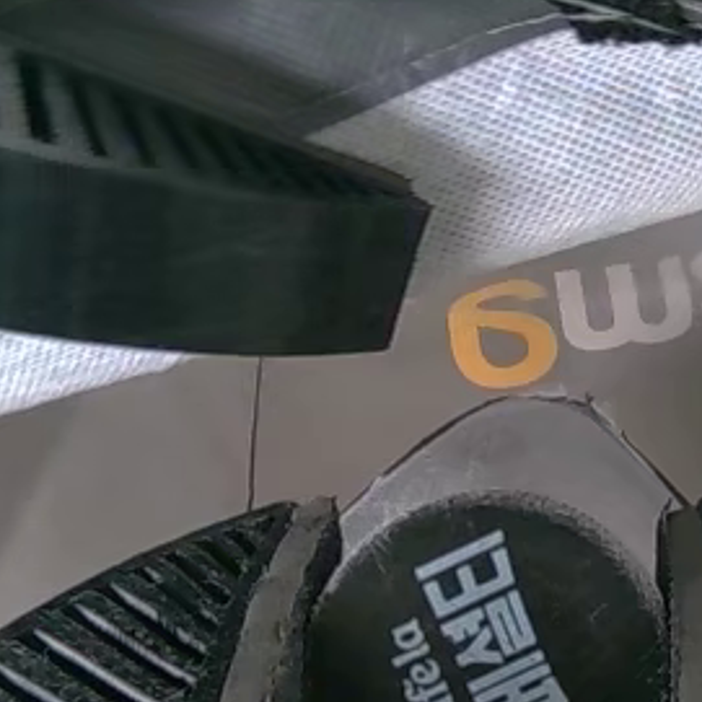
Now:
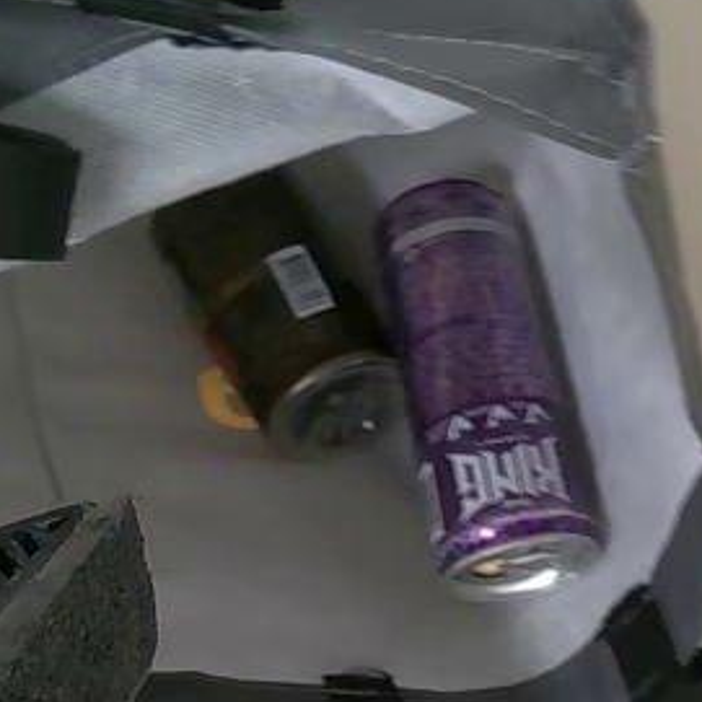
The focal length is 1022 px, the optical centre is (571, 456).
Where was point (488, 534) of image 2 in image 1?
out of view
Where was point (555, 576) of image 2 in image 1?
out of view
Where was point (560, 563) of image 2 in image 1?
out of view
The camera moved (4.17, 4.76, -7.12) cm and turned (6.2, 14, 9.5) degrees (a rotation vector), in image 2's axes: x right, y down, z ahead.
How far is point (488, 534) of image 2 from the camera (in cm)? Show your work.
Match in image 1: out of view, so can't triangulate
Estimated depth ≈ 35.2 cm
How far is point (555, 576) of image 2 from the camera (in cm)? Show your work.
Match in image 1: out of view, so can't triangulate
Estimated depth ≈ 38.5 cm
